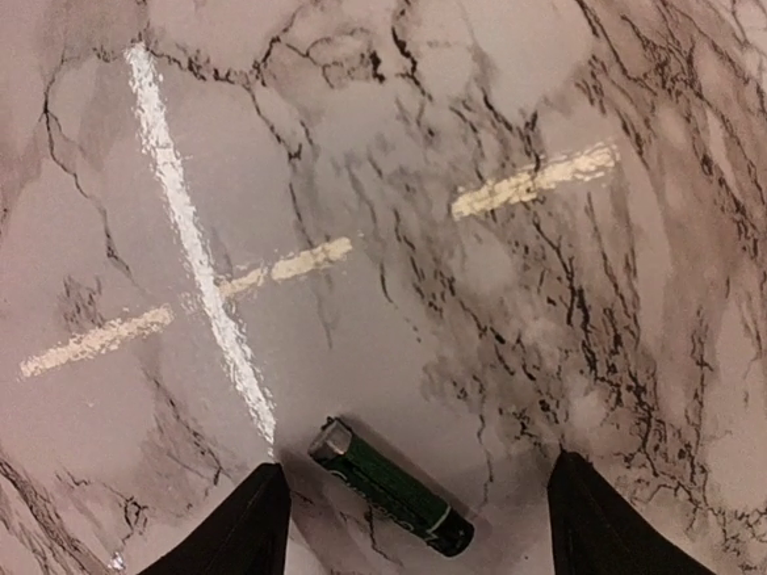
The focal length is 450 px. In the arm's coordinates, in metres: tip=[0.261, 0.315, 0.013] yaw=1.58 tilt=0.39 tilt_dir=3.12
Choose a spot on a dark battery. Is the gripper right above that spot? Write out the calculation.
Dark battery: at (390, 486)
Where the gripper would land: (420, 482)
Error right in the image ≈ -0.007 m
Error up in the image ≈ 0.003 m
Image right, in the arm's axes = (cos(yaw), sin(yaw)) = (cos(1.58), sin(1.58)) = (-0.009, 1.000)
Image up, in the arm's axes = (-sin(yaw), cos(yaw)) = (-1.000, -0.009)
Move = error right · image right + error up · image up = -0.007 · (-0.009, 1.000) + 0.003 · (-1.000, -0.009) = (-0.003, -0.007) m
Target = tip + move = (0.261, 0.315) + (-0.003, -0.007) = (0.258, 0.308) m
Distance to move = √((-0.003)² + (-0.007)²) = 0.008 m
Lined up (within 0.02 m)? 0.008 < 0.02, so yes
